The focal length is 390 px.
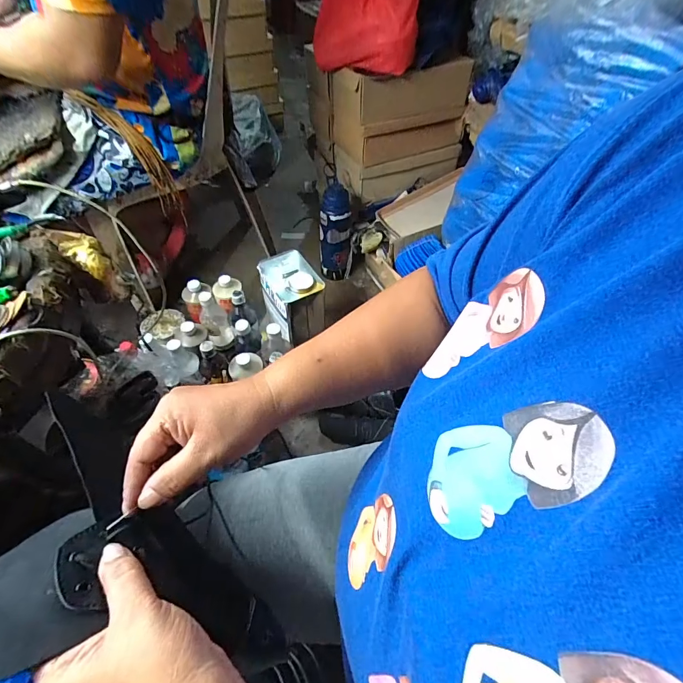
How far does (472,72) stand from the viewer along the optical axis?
3.364 feet

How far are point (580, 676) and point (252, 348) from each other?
0.83m

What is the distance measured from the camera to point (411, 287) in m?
0.35

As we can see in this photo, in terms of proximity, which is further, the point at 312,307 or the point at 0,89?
the point at 312,307

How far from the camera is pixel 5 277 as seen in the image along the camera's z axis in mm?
408

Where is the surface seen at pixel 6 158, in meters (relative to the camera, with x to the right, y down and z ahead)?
(-0.569, -0.312, 0.661)

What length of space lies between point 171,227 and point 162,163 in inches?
10.94

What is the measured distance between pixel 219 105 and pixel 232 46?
75.4 centimetres

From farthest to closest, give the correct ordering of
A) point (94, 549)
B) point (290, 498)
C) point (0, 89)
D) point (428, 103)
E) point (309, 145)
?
point (309, 145), point (428, 103), point (0, 89), point (290, 498), point (94, 549)

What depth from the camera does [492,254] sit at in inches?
10.64

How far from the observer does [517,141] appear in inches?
27.41

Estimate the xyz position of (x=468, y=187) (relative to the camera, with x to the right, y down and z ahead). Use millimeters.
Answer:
(268, -325, 827)

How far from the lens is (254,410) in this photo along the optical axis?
29.6cm

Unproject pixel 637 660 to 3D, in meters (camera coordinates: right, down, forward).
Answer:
(0.094, 0.102, 0.126)

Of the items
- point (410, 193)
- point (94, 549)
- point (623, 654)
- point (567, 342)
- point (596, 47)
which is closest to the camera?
point (623, 654)

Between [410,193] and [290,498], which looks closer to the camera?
[290,498]

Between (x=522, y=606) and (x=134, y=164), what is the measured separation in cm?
89.0

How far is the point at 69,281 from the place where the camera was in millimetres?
454

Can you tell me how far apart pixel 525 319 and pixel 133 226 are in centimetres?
99.6

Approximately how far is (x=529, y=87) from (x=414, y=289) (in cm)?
57.3

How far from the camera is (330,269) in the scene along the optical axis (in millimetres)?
1179

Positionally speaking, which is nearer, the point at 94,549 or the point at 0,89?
the point at 94,549

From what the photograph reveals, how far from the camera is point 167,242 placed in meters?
1.05
